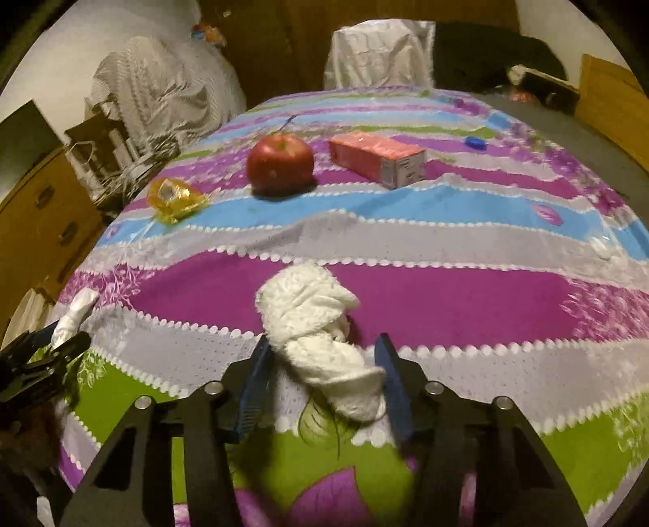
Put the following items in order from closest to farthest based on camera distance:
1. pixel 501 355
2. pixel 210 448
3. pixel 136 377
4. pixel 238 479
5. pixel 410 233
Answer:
pixel 210 448, pixel 238 479, pixel 501 355, pixel 136 377, pixel 410 233

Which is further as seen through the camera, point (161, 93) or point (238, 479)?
point (161, 93)

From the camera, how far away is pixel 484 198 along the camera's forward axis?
8.07 inches

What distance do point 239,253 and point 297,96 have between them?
1028mm

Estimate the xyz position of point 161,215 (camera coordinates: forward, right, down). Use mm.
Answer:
(283, -222, -84)

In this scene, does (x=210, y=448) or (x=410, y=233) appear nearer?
(x=210, y=448)

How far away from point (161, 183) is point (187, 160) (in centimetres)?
25.9

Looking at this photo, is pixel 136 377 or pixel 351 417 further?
pixel 136 377

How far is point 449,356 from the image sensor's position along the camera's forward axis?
0.360 ft

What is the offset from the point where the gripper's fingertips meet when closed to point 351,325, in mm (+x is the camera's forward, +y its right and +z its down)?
(5, 14, -10)

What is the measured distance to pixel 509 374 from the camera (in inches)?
3.65

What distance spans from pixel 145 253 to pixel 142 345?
0.132 m

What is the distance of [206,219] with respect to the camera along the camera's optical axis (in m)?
0.250

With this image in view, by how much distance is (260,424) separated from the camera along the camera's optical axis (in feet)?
0.329

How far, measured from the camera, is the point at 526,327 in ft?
0.353

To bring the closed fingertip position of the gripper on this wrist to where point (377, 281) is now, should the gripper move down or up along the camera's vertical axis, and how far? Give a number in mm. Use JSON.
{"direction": "up", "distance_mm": 34}

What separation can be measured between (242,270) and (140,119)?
1.507 metres

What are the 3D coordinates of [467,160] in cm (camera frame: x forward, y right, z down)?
(27.3, 19.7, -15.9)

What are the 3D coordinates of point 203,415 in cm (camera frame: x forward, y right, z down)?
(6.1, -3.6, 4.2)

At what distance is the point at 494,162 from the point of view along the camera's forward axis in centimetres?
26.4

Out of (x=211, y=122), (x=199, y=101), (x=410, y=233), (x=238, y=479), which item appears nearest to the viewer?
(x=238, y=479)

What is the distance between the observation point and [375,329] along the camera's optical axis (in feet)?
0.425

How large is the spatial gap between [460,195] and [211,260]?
0.237 m

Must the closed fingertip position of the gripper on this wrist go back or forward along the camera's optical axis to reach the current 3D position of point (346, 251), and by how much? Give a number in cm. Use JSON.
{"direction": "forward", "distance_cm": 4.7}

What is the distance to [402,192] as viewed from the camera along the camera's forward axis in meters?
0.229

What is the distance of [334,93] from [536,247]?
3.201 feet

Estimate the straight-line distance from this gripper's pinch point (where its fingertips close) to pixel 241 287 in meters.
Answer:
0.073
